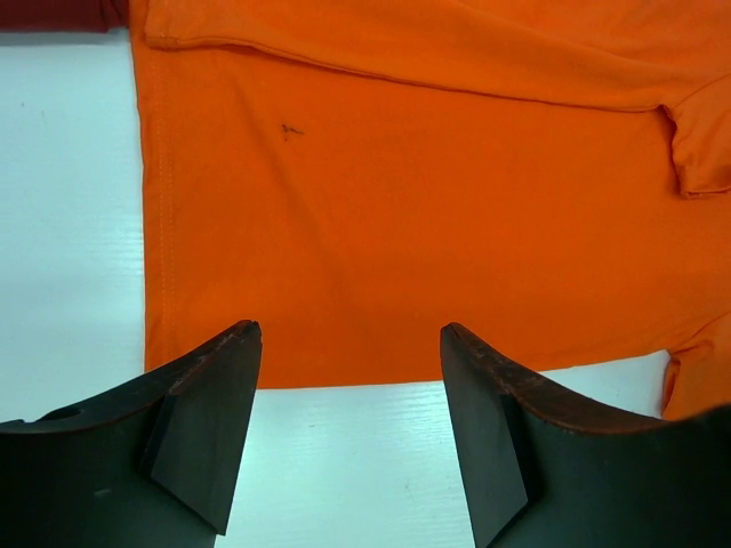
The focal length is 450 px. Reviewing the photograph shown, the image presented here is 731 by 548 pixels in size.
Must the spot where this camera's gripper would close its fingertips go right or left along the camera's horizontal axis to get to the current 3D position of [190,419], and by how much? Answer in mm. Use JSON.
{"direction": "left", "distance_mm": 31}

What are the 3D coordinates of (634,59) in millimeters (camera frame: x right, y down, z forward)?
(198, -164, 328)

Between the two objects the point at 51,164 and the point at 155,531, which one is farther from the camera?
the point at 51,164

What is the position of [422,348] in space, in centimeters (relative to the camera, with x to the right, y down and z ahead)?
(3.8, 4.8, 31.7)

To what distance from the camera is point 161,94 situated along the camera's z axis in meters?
0.286

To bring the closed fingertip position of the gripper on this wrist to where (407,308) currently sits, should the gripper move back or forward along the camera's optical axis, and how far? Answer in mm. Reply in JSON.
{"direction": "forward", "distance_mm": 166}

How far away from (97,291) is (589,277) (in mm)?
345

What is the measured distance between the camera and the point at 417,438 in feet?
1.047

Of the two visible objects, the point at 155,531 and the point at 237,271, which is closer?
the point at 155,531

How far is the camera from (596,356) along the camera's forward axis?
0.336 metres

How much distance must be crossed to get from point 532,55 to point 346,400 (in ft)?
0.916

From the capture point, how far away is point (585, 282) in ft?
1.096

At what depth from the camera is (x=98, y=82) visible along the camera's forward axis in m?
0.282

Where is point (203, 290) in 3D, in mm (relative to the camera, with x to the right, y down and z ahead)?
(-108, 7, 293)

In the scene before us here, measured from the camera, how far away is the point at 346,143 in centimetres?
30.5

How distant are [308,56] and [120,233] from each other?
0.554 ft

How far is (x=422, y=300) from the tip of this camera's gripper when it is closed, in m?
0.172

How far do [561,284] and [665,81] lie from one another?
0.570ft

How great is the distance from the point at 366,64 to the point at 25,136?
222mm

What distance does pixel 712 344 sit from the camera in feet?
1.129

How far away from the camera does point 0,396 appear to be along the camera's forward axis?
0.278m

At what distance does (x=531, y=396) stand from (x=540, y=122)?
0.294 m

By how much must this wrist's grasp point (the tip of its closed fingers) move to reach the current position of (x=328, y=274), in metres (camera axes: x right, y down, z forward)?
(-0.022, -0.020, 0.156)

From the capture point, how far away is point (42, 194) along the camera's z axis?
0.279 metres
